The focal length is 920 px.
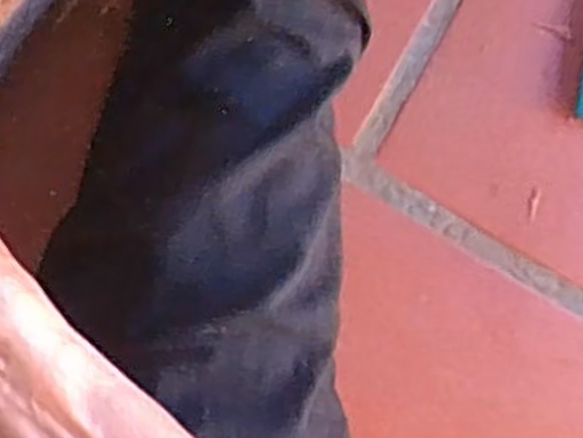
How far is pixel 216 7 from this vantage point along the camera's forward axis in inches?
19.28

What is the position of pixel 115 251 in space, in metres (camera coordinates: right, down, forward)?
(-0.091, 0.017, 0.474)

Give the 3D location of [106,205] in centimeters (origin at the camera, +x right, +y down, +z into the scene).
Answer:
(-10.0, -0.7, 49.2)

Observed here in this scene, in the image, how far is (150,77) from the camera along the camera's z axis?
19.84 inches

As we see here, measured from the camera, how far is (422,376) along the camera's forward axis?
66.0 centimetres

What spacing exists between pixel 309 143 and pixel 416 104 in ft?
0.655

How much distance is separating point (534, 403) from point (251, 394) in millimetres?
306

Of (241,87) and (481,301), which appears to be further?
(481,301)

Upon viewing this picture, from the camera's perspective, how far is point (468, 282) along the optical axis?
0.665 meters

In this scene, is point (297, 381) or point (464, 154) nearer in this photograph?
point (297, 381)

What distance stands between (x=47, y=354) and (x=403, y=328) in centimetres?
37.4

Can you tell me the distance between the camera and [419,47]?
66.5 centimetres

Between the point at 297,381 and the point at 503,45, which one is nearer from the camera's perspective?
the point at 297,381

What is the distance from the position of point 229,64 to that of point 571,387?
372 mm

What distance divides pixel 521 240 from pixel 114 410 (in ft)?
1.403

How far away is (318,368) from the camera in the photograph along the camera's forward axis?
471 mm

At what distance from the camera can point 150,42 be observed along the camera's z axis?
510 mm

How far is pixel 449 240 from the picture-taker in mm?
658

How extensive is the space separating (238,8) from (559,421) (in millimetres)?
394

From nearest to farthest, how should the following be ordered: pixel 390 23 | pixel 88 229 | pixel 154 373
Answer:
1. pixel 154 373
2. pixel 88 229
3. pixel 390 23

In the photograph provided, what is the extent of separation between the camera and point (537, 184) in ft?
2.242

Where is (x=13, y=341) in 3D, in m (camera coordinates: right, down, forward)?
(-0.098, 0.043, 0.318)

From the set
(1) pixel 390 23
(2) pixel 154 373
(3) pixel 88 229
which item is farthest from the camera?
(1) pixel 390 23
